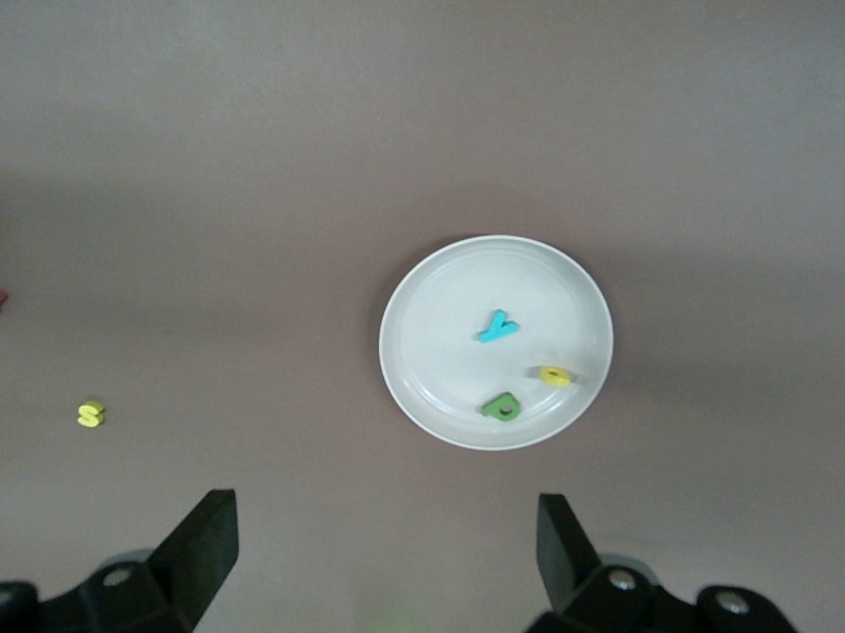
[INFO] the plate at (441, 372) separation from fingertips: 303 millimetres.
